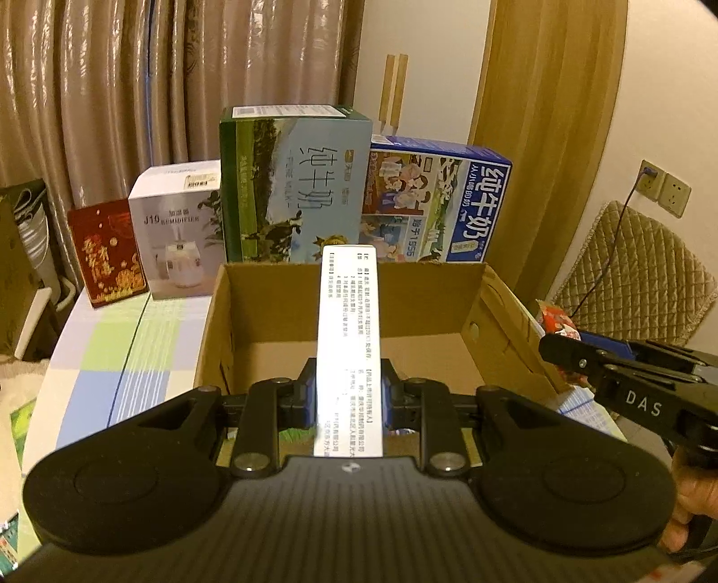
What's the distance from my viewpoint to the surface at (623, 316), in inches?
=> I'd say 26.0 inches.
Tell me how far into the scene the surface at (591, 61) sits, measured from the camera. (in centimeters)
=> Its depth is about 52.5 centimeters.
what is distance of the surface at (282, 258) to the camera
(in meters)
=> About 0.502 meters from the camera.
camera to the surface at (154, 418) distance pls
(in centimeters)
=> About 7.3 centimeters.
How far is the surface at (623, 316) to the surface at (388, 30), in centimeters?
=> Estimated: 108.1 centimeters.
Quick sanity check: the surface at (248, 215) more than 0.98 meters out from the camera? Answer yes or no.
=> no
